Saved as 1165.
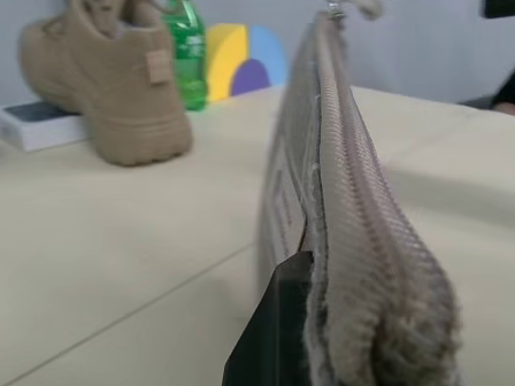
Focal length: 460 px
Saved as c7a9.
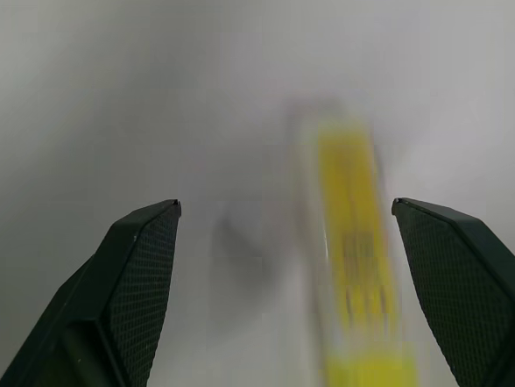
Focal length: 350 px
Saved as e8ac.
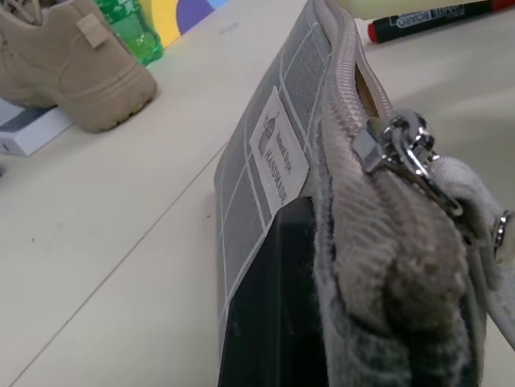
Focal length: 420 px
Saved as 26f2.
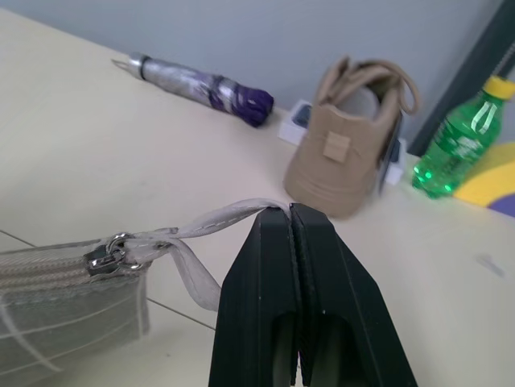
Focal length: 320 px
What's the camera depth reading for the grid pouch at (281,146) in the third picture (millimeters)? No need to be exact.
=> 137 mm
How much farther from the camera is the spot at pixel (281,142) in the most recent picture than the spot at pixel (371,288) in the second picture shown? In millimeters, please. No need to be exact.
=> 350 mm
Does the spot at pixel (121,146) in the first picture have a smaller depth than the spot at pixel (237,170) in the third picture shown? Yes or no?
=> no
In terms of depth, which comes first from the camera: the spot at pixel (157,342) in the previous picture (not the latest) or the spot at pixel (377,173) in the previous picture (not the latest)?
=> the spot at pixel (377,173) in the previous picture (not the latest)
